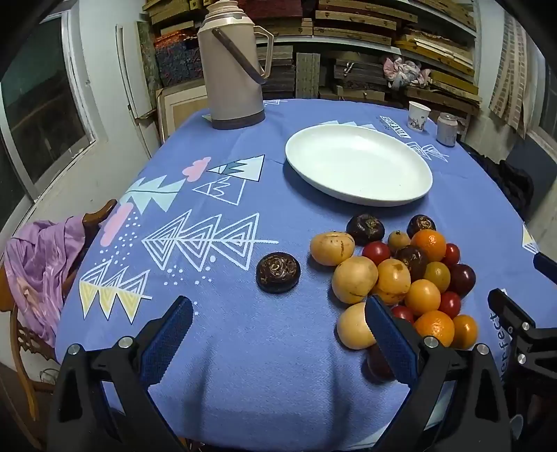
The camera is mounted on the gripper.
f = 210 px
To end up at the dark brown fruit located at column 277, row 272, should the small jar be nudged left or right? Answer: Left
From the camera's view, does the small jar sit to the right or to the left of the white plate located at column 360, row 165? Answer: Right
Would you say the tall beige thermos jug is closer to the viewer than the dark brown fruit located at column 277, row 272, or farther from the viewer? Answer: Farther
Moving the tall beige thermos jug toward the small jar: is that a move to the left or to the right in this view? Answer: Right
